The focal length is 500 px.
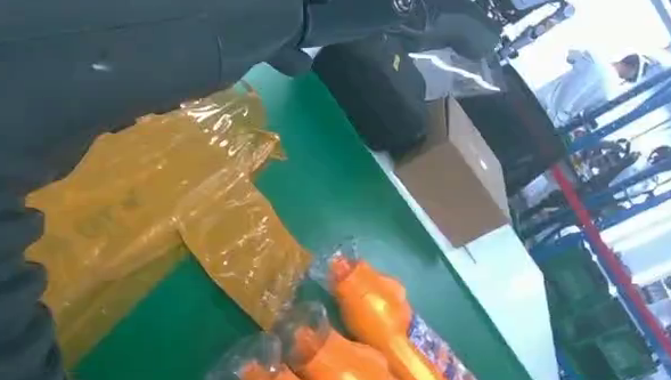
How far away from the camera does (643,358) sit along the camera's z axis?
8.185 feet

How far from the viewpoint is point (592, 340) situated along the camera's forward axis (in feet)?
8.522

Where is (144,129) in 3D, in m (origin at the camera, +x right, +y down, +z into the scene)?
(-0.170, -0.055, 0.457)

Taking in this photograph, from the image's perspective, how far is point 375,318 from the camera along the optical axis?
1.662 feet

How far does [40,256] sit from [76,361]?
70mm

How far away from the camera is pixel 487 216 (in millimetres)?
915

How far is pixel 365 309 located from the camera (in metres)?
0.512

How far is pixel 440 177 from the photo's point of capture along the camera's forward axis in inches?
35.15

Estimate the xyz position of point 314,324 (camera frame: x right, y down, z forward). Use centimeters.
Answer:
(-1.6, 11.6, 43.3)

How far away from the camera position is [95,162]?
39.7cm

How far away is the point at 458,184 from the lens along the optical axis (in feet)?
2.933
